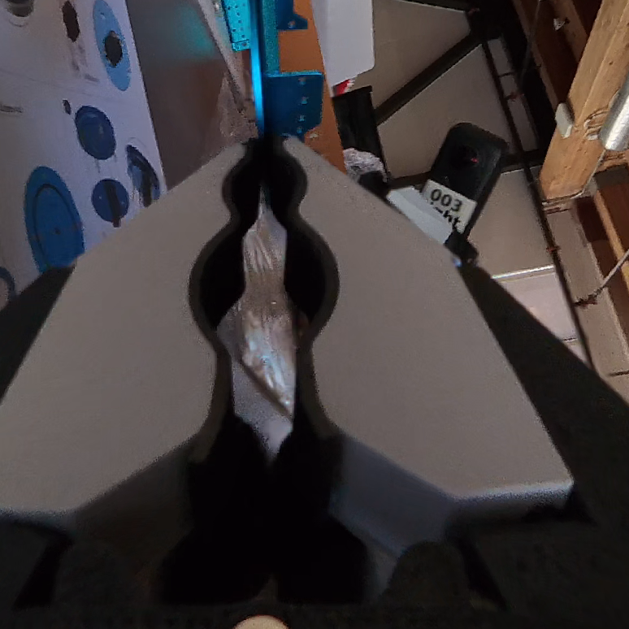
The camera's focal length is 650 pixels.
the spot at pixel (x=54, y=616) depth - 5.6 cm
distance the spot at pixel (x=54, y=616) to the spot at pixel (x=151, y=598) - 0.8 cm
measured depth of the spot at pixel (x=399, y=297) - 9.1 cm
measured depth of the spot at pixel (x=614, y=437) - 7.7 cm
the spot at pixel (x=284, y=297) depth value - 63.9 cm
which farther the spot at pixel (x=461, y=171) vs the spot at pixel (x=496, y=289) - the spot at pixel (x=461, y=171)
the spot at pixel (x=151, y=598) depth - 6.1 cm
